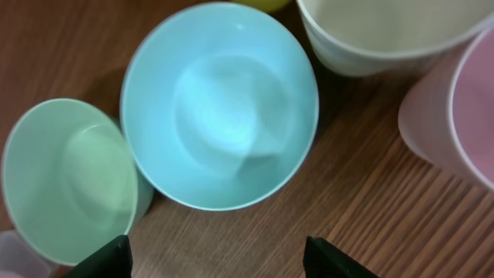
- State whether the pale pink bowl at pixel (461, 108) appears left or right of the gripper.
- right
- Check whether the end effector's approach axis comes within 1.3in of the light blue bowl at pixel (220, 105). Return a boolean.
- true
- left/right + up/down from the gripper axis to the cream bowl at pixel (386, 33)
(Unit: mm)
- 102mm right, 67mm up
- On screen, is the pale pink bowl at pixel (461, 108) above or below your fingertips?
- above
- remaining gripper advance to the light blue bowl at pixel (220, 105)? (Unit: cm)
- 12.7cm
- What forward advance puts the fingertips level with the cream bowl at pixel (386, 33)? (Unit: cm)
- 11.5cm
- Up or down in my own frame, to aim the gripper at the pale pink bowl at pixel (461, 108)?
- up
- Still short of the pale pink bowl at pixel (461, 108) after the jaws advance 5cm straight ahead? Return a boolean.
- true
